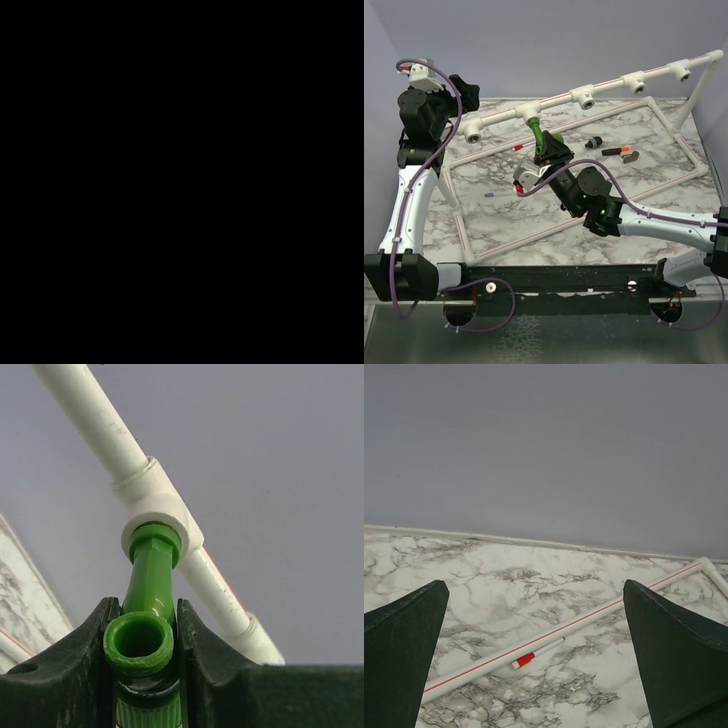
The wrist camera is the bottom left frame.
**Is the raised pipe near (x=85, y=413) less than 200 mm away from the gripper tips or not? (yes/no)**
yes

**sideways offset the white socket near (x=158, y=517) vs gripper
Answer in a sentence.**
The left/right gap between the gripper fingers and the white socket near (x=158, y=517) measures 4 mm right.

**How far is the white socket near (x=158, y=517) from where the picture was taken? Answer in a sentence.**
The depth of the white socket near (x=158, y=517) is 175 mm.

